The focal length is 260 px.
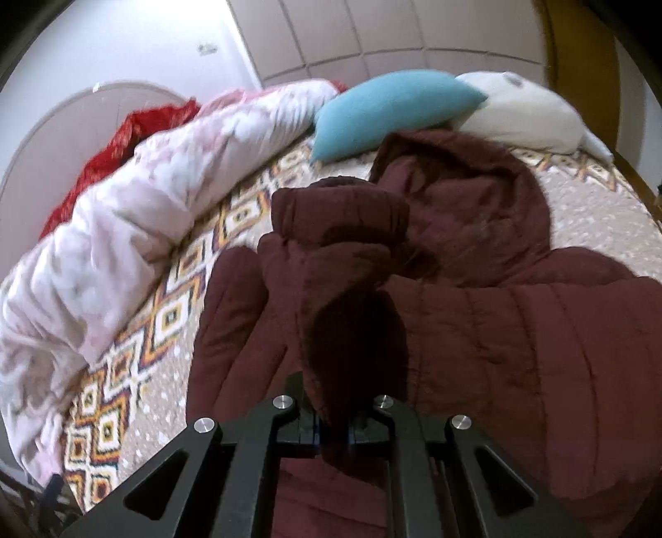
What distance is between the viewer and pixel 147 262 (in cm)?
39.1

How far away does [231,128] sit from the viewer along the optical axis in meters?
0.498

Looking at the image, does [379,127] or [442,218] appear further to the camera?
[379,127]

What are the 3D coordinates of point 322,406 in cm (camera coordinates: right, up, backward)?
(-0.1, -4.0, -7.7)

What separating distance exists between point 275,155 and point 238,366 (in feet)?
2.208

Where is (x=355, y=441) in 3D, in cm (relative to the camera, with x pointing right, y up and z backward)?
(0.9, -4.7, -6.5)

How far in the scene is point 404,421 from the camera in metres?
0.069

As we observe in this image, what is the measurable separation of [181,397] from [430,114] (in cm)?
65.8

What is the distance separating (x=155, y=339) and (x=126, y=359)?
3.07 inches

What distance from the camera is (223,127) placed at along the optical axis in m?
0.491

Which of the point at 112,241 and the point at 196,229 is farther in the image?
the point at 196,229

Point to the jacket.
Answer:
(538, 331)

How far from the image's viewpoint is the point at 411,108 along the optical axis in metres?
0.412

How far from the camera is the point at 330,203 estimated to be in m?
0.121

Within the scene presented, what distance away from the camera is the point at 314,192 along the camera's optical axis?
0.421 feet

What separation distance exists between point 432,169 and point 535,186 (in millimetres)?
147

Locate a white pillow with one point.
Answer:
(521, 112)

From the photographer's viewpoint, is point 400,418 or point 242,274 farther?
point 242,274

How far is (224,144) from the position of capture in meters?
0.483
